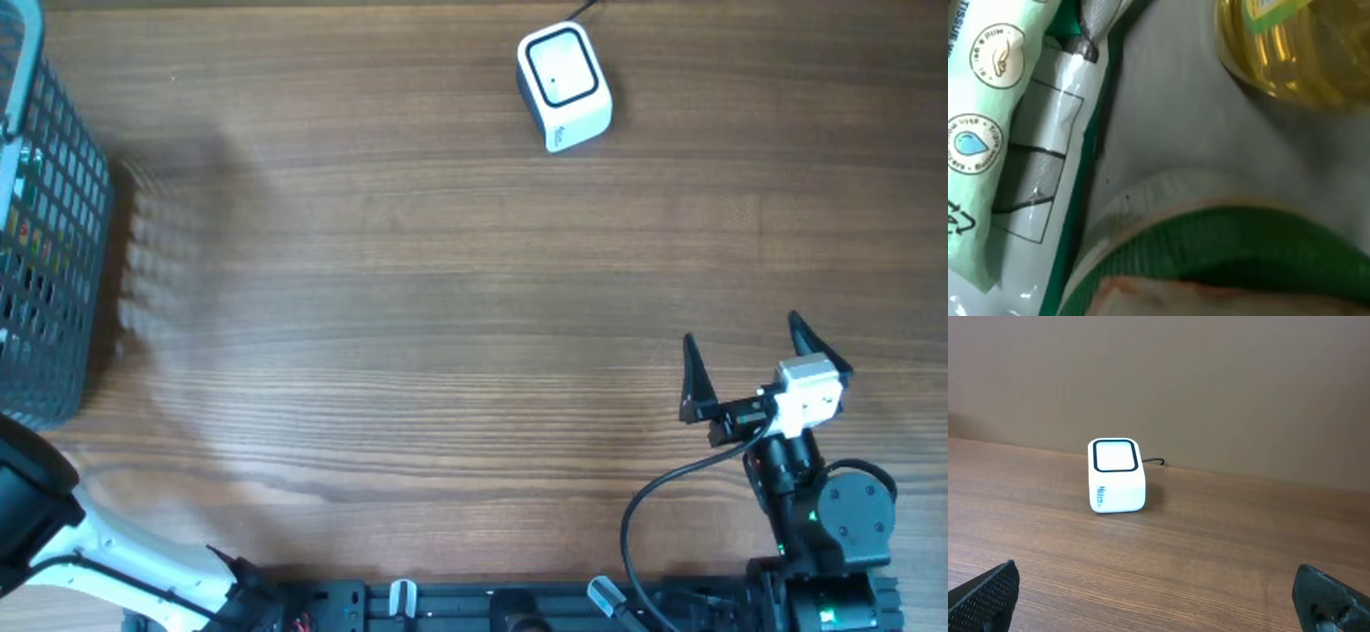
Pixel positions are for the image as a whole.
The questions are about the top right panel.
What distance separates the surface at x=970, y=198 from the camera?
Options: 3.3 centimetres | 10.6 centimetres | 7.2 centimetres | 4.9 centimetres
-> 10.6 centimetres
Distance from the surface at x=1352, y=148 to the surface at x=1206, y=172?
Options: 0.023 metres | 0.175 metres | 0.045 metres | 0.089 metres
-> 0.045 metres
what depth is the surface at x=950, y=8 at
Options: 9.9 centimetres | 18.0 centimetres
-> 9.9 centimetres
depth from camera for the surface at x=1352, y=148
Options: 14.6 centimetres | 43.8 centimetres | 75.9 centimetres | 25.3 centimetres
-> 14.6 centimetres
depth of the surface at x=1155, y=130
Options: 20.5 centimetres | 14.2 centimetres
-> 14.2 centimetres
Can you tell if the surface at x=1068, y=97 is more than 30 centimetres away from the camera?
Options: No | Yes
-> No
